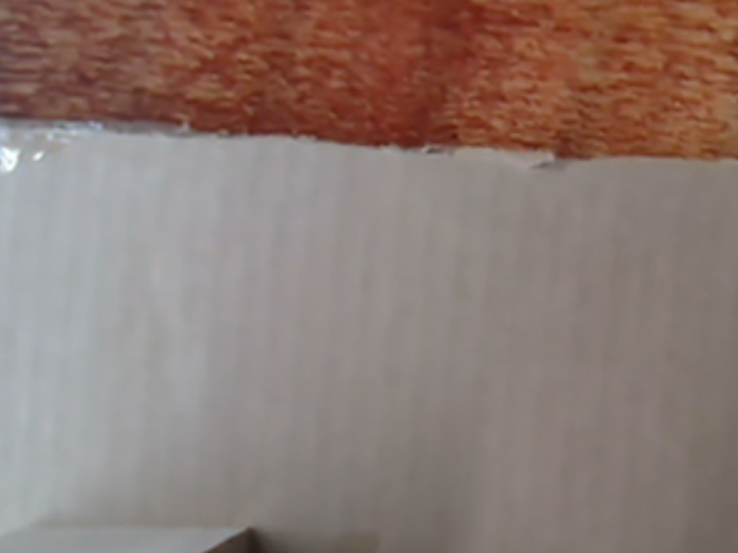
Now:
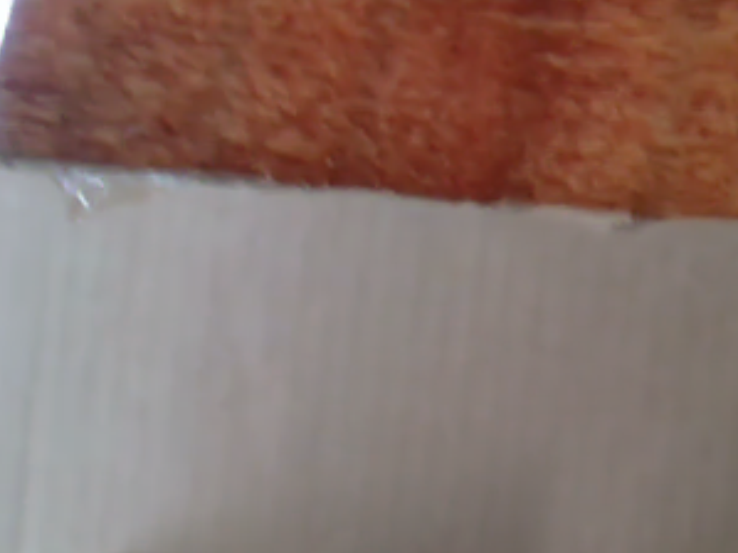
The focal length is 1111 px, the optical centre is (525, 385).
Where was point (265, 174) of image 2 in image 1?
[182, 122]
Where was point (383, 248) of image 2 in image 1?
[303, 195]
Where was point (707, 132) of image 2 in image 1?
[631, 67]
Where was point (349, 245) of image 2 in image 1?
[268, 193]
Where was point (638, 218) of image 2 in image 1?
[561, 158]
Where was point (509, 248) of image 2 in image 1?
[432, 192]
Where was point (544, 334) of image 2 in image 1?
[469, 279]
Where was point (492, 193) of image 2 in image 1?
[415, 137]
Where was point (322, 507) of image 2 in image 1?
[246, 462]
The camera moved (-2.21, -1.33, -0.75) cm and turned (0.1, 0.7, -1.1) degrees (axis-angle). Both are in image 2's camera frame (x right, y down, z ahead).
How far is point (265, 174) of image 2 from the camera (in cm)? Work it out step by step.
Same point in image 1: (182, 122)
Lens distortion: small
Without the rotation = (182, 122) rotated by (-0.1, -0.7, 1.1) degrees = (172, 116)
Disparity in x = 172 − 265 = -93 px
Pixels from centre = 172 − 525 = -353 px
Depth = (focal length × move right − pixels from centre × move ahead) / disparity = (1111 × (-2.21) − (-353) × (-0.75)) / (-93) = (-2455.31 − 264.75) / (-93) = -2720.06 / (-93) = 29.2 cm
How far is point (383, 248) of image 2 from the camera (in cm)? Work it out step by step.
Same point in image 1: (303, 195)
Lens distortion: small
Without the rotation = (303, 195) rotated by (-0.1, -0.7, 1.1) degrees = (293, 192)
Disparity in x = 293 − 383 = -90 px
Pixels from centre = 293 − 525 = -232 px
Depth = (focal length × move right − pixels from centre × move ahead) / disparity = (1111 × (-2.21) − (-232) × (-0.75)) / (-90) = (-2455.31 − 174) / (-90) = -2629.31 / (-90) = 29.2 cm
